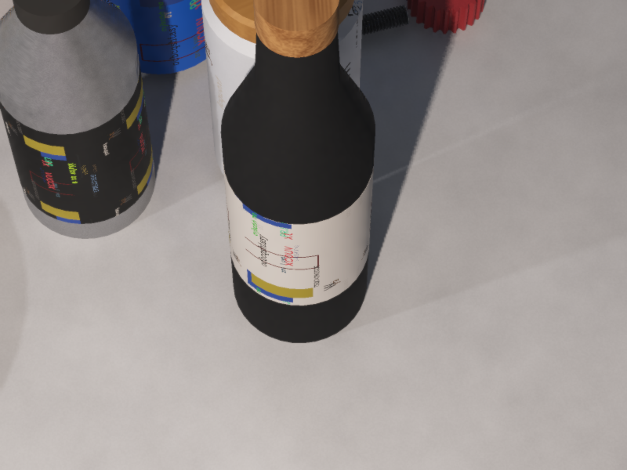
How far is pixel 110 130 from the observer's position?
837 millimetres

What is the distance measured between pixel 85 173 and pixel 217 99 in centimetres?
6.4

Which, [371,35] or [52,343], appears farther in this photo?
[371,35]

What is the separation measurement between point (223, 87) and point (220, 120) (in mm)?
34

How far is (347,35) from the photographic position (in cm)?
81.1

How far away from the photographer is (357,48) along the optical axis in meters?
0.836

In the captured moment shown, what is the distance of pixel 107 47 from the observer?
810 mm

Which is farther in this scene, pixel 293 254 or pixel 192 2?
pixel 192 2

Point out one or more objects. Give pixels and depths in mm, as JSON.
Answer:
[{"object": "bottle", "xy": [299, 177], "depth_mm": 759}]

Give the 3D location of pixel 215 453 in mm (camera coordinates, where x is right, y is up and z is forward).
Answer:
(-42, -94, 866)

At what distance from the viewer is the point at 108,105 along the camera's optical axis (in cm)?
82.1

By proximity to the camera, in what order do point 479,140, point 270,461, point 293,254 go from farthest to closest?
point 479,140 → point 270,461 → point 293,254

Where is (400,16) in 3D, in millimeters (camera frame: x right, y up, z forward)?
(41, 104, 954)

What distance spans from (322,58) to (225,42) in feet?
0.339

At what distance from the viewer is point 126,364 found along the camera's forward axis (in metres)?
0.885

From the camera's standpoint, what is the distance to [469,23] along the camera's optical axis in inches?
37.94

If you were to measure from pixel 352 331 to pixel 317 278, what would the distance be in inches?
2.61

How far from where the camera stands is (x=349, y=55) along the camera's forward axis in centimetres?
82.6
